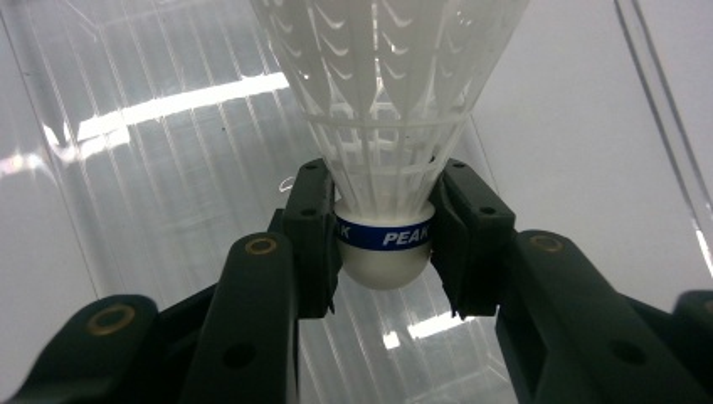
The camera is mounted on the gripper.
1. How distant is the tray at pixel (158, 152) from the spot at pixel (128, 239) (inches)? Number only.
1.3
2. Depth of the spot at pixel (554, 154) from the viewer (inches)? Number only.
6.1
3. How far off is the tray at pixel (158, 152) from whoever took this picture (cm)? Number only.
13.5
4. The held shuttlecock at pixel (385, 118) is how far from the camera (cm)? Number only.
6.3
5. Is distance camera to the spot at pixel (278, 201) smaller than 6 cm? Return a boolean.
False
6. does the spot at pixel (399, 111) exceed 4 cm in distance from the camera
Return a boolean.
True
